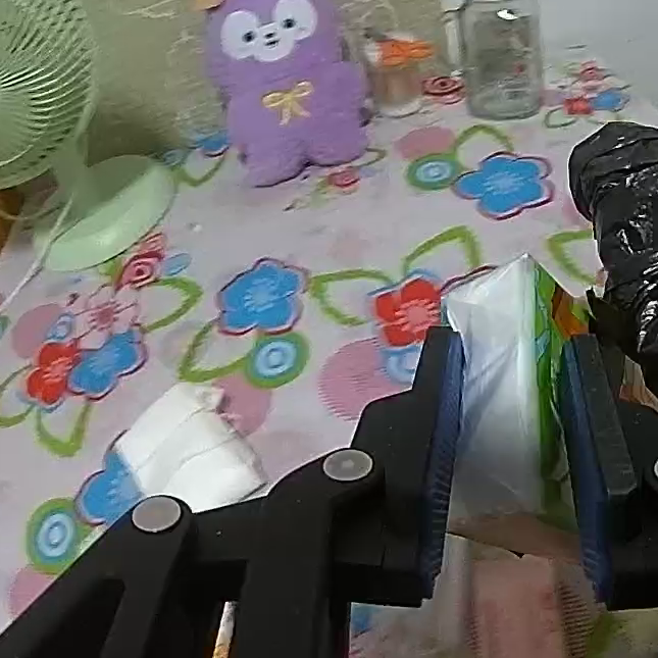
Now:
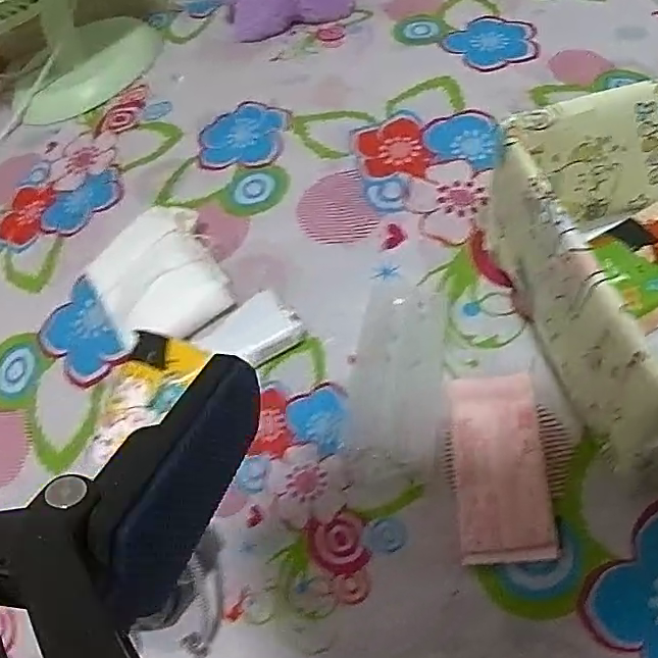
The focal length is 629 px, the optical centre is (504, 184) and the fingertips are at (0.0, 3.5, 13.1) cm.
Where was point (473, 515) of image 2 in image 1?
out of view
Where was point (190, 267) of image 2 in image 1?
[217, 450]
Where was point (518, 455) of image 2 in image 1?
[540, 635]
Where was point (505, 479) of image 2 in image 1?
[528, 657]
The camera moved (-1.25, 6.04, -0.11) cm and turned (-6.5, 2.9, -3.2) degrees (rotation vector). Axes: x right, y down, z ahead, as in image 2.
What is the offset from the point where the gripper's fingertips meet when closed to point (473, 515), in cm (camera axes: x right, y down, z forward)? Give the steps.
Match in image 1: out of view, so can't triangulate
Estimated depth ≈ 23.9 cm
Right of the camera ≈ -1.3 cm
Down from the camera ≈ 14.0 cm
Offset = (right, down, depth) − fingertips = (-1.3, 14.0, 23.9) − (0.0, 3.5, 13.1) = (-1.3, 10.5, 10.8) cm
Is that point where the fingertips would close? no
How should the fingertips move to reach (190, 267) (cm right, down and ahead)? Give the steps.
Match in image 1: (217, 450)
Lens distortion: too large to triangulate
Estimated depth ≈ 31.3 cm
Right of the camera ≈ -17.3 cm
Down from the camera ≈ 4.6 cm
Offset = (right, down, depth) − fingertips = (-17.3, 4.6, 31.3) − (0.0, 3.5, 13.1) = (-17.3, 1.1, 18.2) cm
Is that point where the fingertips would close? no
